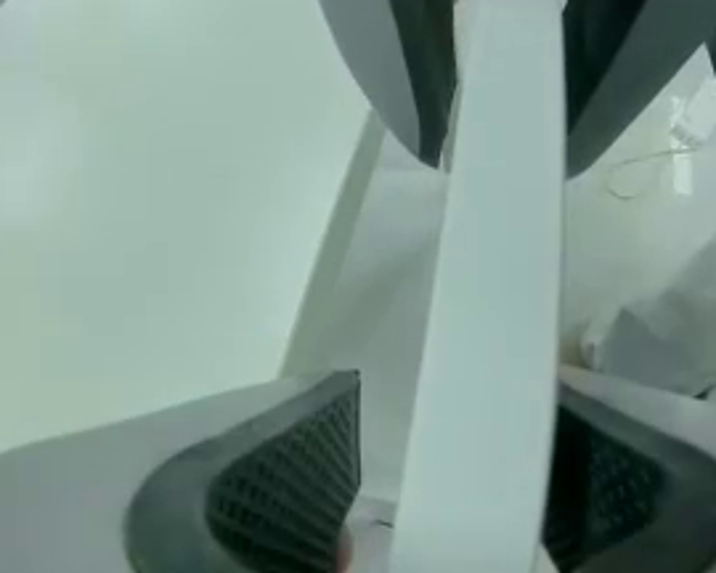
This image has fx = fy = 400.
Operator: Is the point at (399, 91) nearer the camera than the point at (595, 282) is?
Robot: Yes.
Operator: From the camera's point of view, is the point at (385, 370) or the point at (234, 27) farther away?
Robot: The point at (385, 370).
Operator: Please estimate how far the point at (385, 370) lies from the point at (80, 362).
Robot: 78.3 cm.
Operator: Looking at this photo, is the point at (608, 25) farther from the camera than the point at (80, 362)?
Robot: No.
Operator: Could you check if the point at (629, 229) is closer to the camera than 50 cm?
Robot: No.
